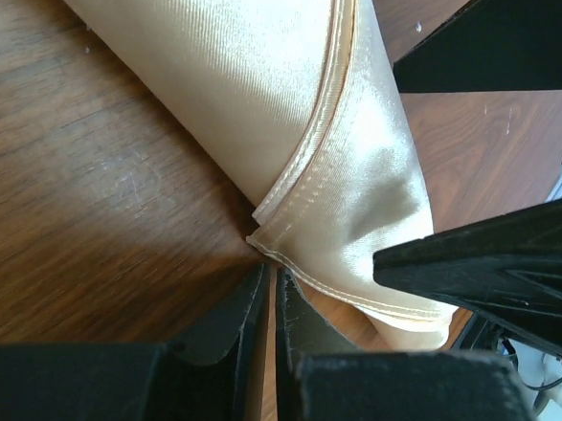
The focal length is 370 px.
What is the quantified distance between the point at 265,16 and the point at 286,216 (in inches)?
2.22

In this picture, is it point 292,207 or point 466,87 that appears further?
point 466,87

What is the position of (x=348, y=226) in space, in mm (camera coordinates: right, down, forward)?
(22, 5, 123)

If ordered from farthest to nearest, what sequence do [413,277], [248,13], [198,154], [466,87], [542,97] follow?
[542,97]
[466,87]
[198,154]
[413,277]
[248,13]

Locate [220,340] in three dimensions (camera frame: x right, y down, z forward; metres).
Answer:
(-0.013, 0.028, 0.081)

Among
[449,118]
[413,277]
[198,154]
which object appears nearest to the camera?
[413,277]

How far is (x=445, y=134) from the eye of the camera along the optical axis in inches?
9.45

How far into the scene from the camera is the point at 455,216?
28.0cm

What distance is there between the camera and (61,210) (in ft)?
0.32

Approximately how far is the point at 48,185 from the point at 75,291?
30mm

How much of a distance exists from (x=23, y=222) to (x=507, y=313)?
0.421 ft

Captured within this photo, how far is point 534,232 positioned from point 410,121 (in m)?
0.14

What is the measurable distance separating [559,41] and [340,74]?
96 mm

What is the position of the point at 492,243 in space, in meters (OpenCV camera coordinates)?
(0.048, 0.007, 0.082)

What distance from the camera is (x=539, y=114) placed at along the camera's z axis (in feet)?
1.25

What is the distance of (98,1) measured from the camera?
0.252 feet

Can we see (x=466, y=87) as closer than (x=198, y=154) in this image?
No

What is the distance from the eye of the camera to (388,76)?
111 mm

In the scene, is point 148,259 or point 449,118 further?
point 449,118

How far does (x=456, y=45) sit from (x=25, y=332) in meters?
0.17

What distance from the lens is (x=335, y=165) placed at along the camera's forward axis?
0.356 feet

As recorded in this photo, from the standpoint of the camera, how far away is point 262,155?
0.10 m

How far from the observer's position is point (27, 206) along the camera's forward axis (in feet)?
0.30
